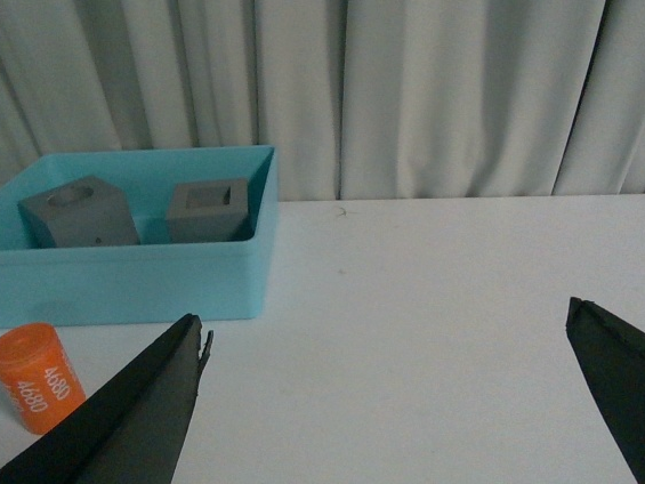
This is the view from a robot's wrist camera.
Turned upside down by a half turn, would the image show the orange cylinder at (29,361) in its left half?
no

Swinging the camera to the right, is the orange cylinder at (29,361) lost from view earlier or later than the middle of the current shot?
earlier

